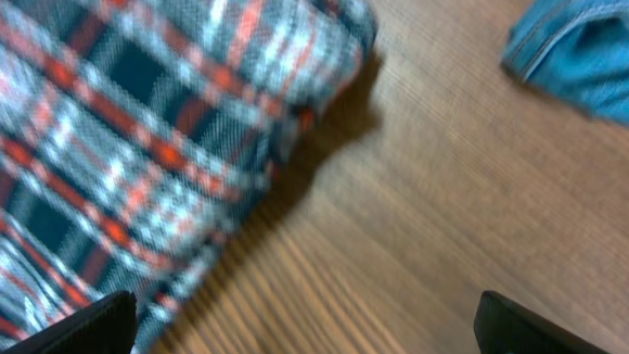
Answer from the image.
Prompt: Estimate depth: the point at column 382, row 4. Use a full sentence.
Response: The camera sees the point at column 382, row 4 at a depth of 0.170 m.

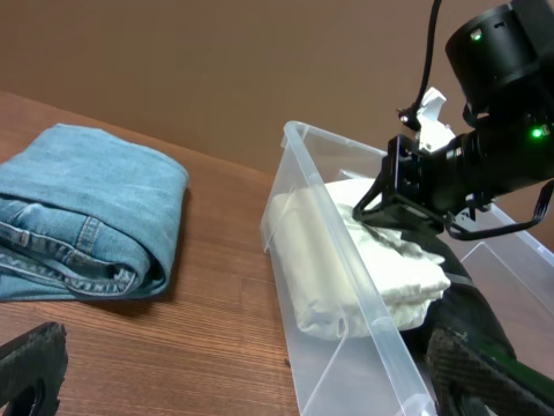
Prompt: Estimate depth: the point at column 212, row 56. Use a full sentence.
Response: The camera sees the point at column 212, row 56 at a depth of 0.525 m.

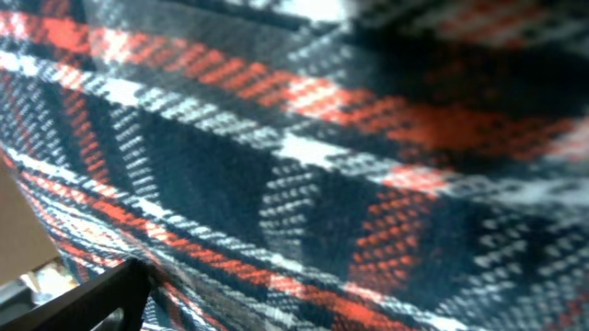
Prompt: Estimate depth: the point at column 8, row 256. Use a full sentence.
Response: The camera sees the point at column 8, row 256 at a depth of 0.291 m.

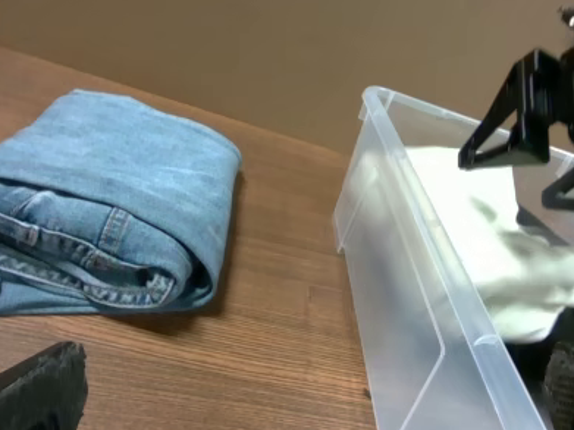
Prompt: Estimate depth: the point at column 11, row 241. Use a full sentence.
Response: The camera sees the point at column 11, row 241 at a depth of 0.292 m.

